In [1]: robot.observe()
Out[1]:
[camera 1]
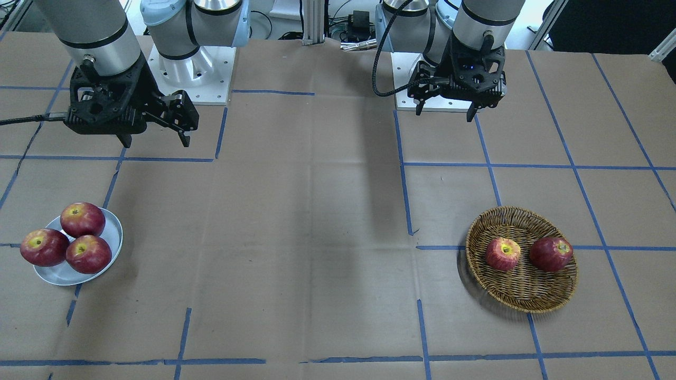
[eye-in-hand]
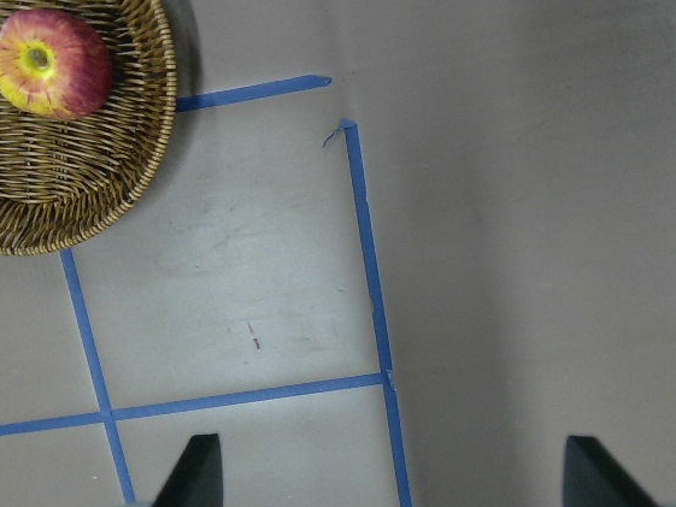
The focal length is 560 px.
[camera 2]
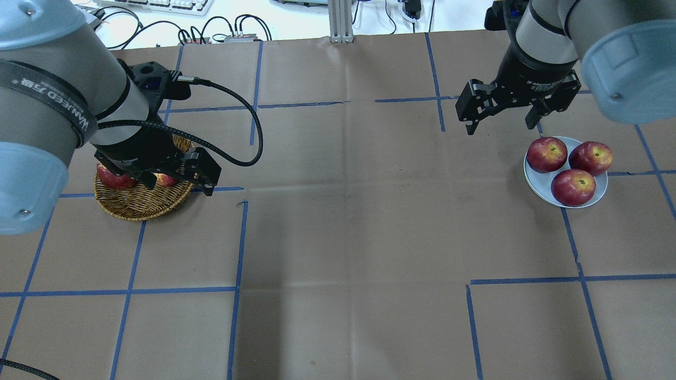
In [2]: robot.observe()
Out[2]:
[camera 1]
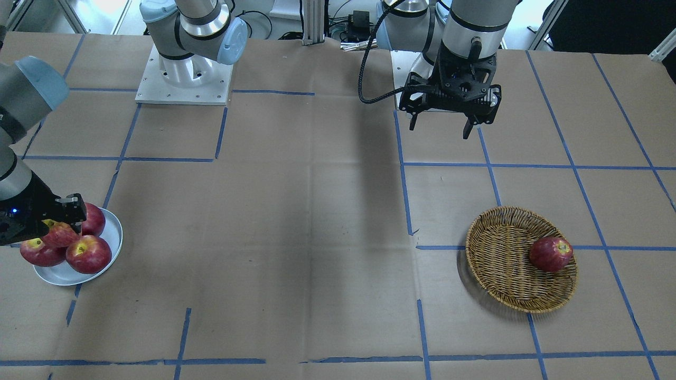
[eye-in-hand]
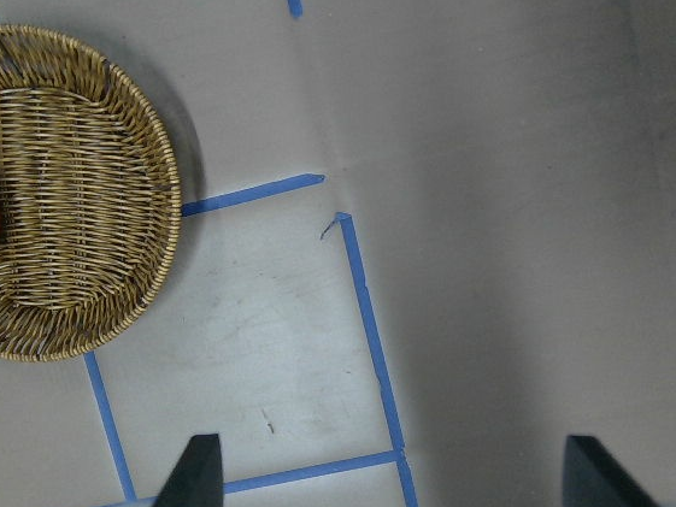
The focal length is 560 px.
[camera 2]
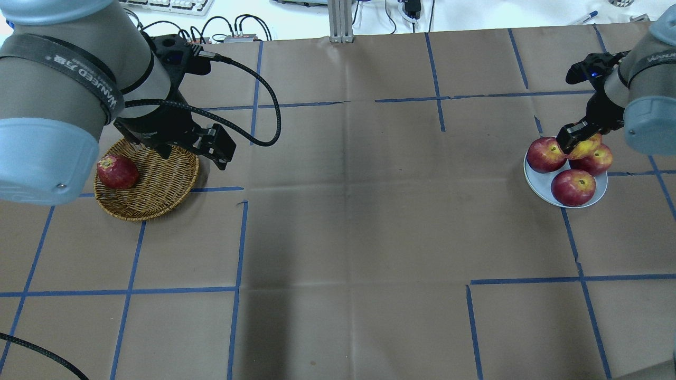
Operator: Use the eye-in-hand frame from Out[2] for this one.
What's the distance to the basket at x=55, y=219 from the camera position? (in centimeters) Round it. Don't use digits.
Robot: forty-four centimetres
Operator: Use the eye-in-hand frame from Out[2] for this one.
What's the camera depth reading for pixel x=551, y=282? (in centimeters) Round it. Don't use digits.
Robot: forty-three centimetres
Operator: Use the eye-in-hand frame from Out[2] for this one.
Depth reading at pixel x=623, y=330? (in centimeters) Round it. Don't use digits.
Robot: forty-three centimetres
